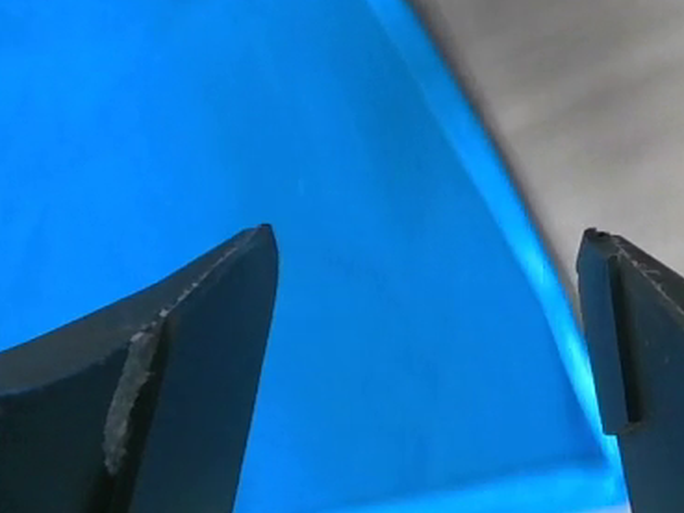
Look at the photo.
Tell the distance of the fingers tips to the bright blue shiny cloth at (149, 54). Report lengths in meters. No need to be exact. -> 0.11 m
